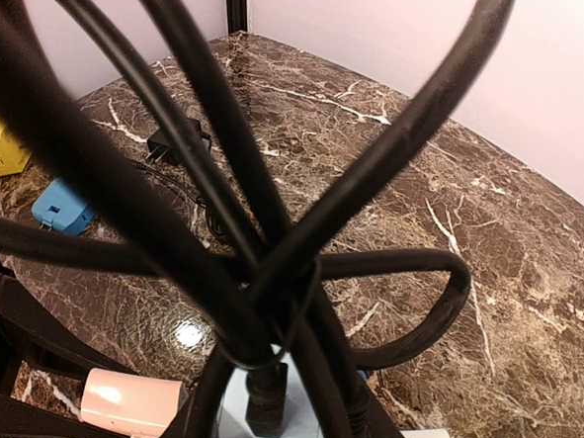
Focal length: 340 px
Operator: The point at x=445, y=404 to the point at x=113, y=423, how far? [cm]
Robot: about 19.8 centimeters
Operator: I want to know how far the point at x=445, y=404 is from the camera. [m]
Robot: about 0.189 meters
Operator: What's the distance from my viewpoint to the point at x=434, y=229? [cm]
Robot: about 28.4 centimeters
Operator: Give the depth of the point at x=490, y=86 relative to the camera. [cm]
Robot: about 36.8 centimeters
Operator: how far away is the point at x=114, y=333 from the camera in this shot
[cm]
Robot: about 20.9 centimeters
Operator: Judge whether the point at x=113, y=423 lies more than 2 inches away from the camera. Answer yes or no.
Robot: yes
